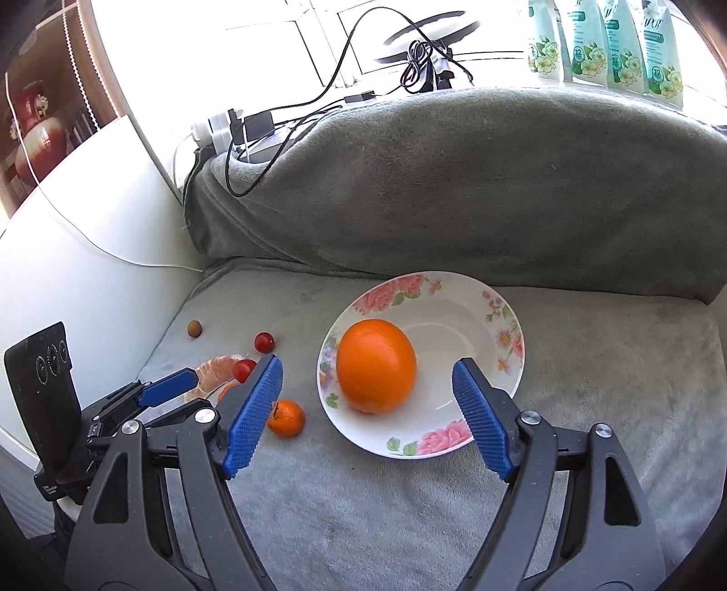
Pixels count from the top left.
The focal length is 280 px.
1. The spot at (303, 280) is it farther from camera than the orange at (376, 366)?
Yes
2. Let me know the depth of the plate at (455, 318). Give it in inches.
10.0in, roughly.
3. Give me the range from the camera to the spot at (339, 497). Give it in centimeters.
The camera is 17.9cm from the spot at (339, 497).
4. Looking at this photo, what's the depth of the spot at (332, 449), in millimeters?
Approximately 213mm.
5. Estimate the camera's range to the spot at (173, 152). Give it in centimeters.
The camera is 40.3cm from the spot at (173, 152).
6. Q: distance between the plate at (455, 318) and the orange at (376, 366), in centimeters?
10.0cm or so.
